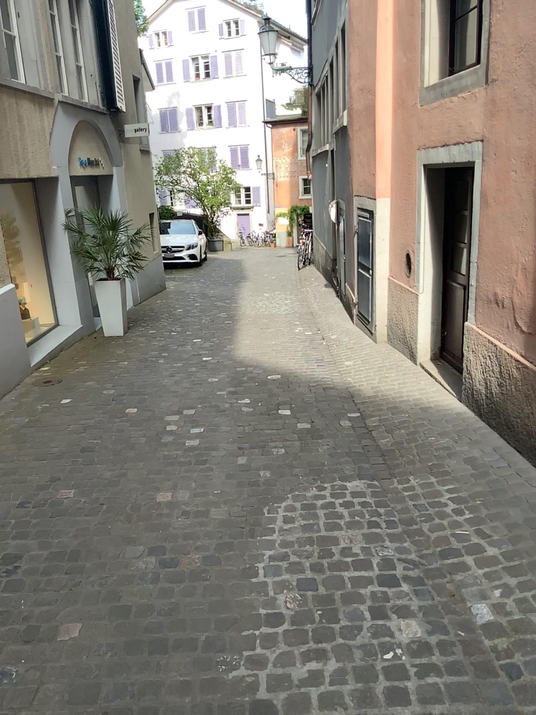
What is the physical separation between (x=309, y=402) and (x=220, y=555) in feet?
6.84

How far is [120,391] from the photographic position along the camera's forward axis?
16.4 ft

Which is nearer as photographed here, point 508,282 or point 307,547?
point 307,547

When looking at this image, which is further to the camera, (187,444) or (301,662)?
(187,444)

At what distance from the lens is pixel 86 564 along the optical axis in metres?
2.62

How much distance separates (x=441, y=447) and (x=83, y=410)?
2644 mm

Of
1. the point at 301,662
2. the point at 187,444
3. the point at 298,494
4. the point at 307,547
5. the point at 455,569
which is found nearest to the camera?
the point at 301,662

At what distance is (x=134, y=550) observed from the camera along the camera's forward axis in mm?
2713

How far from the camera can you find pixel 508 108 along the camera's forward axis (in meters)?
3.20

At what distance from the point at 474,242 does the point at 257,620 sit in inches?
105

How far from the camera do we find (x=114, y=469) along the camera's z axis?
3543mm

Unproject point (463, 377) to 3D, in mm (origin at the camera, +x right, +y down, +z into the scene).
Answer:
(1376, 192, 4148)

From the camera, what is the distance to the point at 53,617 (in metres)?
2.30

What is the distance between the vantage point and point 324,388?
16.1 ft

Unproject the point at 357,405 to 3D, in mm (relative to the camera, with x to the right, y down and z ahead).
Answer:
(684, 418, 4477)

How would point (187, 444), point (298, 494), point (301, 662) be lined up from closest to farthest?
point (301, 662)
point (298, 494)
point (187, 444)

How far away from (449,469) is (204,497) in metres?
1.37

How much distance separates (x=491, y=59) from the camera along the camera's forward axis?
3359mm

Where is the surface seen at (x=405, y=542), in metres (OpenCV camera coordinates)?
(0.63, 0.88, 2.70)

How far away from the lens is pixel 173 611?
90.9 inches

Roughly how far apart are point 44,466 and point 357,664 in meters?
2.32

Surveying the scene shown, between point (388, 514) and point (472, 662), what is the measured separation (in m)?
0.97
